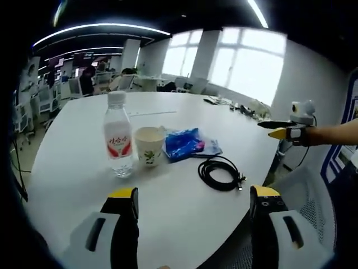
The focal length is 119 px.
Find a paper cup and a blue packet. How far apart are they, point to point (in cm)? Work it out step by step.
Paper cup: pixel (148, 146), depth: about 23.6 cm
Blue packet: pixel (184, 143), depth: about 36.1 cm
Offset across the image: about 7.0 cm
Depth offset = 36.1 - 23.6 = 12.5 cm
Distance = sqrt(offset across the image^2 + depth offset^2) = sqrt(7.0^2 + 12.5^2) = 14.3 cm
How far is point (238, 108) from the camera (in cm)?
130.0
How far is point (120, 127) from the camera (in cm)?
17.4
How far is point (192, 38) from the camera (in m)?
2.846
